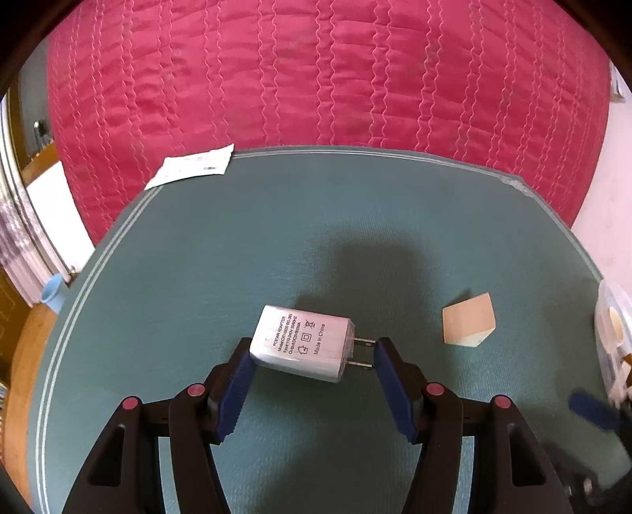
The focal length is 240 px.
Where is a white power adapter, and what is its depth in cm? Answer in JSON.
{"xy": [312, 345], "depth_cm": 10.4}
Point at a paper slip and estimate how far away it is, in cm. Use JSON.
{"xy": [207, 163], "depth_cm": 33.6}
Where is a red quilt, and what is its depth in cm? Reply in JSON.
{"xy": [409, 88], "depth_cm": 32.8}
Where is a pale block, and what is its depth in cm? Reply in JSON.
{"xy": [468, 322], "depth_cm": 14.0}
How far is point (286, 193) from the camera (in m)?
0.272
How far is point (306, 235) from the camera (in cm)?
22.0
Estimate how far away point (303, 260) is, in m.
0.199
